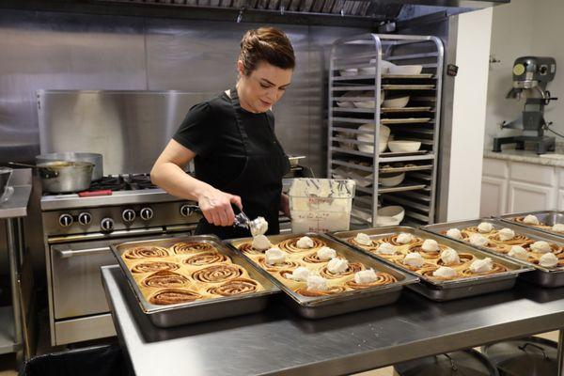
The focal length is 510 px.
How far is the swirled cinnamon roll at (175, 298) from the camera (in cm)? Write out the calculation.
Edges: (148, 300), (201, 295)
Physical size ≈ 13.1 cm
Apparent size = √((201 − 148)² + (300 − 295)²) = 53 px
Distance from the camera = focal length × physical size / apparent size = 510 × 13.1 / 53 = 126.1 cm
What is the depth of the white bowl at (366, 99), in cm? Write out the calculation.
Edges: (353, 101), (384, 98)
Physical size ≈ 22.0 cm
Apparent size = √((384 − 353)² + (101 − 98)²) = 31 px
Distance from the camera = focal length × physical size / apparent size = 510 × 22.0 / 31 = 361.9 cm
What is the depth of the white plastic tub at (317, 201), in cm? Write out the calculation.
Edges: (287, 194), (354, 194)
Physical size ≈ 25.3 cm
Apparent size = 354 − 287 = 67 px
Distance from the camera = focal length × physical size / apparent size = 510 × 25.3 / 67 = 192.6 cm
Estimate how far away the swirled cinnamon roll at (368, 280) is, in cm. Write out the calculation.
Edges: (346, 283), (393, 277)
Physical size ≈ 12.9 cm
Apparent size = √((393 − 346)² + (283 − 277)²) = 47 px
Distance from the camera = focal length × physical size / apparent size = 510 × 12.9 / 47 = 140.0 cm
